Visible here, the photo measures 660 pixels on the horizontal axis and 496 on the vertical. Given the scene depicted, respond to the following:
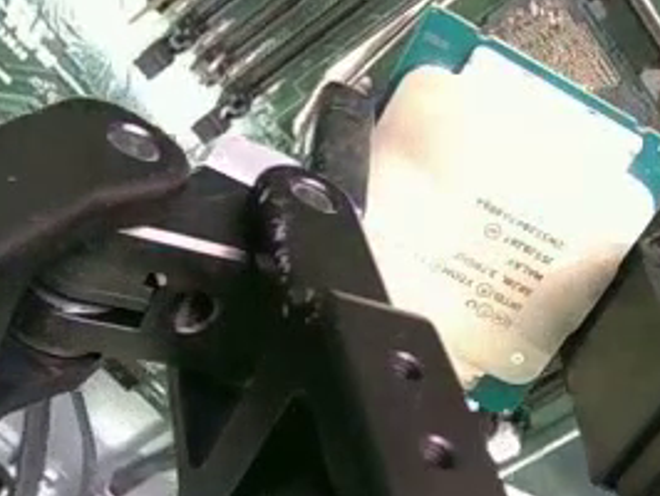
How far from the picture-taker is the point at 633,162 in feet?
0.455

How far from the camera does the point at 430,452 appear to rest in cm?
7.8

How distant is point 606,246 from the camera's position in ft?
0.468

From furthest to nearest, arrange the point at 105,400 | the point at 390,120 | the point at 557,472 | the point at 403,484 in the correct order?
the point at 105,400 → the point at 557,472 → the point at 390,120 → the point at 403,484

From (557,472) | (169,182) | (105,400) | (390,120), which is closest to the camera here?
(169,182)

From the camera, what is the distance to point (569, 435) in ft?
0.965

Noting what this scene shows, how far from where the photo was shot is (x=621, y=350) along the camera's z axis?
0.449 ft

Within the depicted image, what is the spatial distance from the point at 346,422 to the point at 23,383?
3.8 cm

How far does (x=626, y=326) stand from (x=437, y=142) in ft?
0.124

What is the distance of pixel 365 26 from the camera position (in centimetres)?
25.0

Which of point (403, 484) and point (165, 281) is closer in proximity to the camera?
point (403, 484)

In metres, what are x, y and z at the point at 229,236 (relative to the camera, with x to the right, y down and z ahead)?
(-0.011, -0.001, 0.109)

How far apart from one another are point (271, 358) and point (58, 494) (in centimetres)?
27.1

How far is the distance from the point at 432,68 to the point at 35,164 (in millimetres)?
60

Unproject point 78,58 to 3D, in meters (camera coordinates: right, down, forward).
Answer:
(-0.064, -0.049, 0.261)

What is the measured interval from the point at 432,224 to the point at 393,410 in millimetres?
67

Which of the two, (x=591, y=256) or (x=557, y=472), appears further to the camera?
(x=557, y=472)

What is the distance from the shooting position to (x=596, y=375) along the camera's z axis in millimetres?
140

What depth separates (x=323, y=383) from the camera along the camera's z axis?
8.4cm

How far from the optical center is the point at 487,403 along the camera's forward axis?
15.5cm

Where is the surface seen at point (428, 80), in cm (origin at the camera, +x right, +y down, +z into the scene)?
(1.4, -2.3, 13.6)

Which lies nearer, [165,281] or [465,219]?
[165,281]

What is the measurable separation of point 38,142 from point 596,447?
83mm
